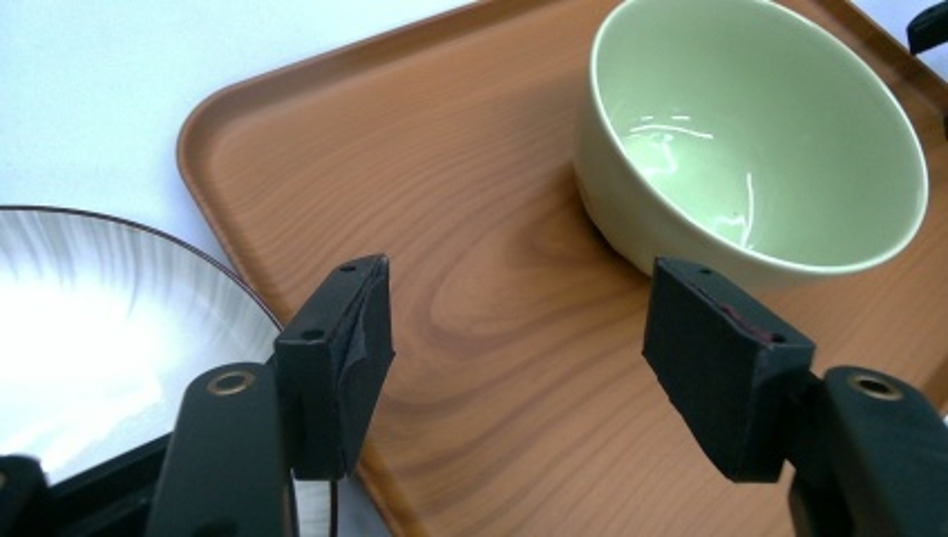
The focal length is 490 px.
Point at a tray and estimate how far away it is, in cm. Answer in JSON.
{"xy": [385, 148], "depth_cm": 20.6}
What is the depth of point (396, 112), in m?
0.215
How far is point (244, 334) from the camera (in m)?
0.149
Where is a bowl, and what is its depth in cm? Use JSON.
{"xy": [747, 159], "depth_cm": 21.8}
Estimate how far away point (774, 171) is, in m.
0.211
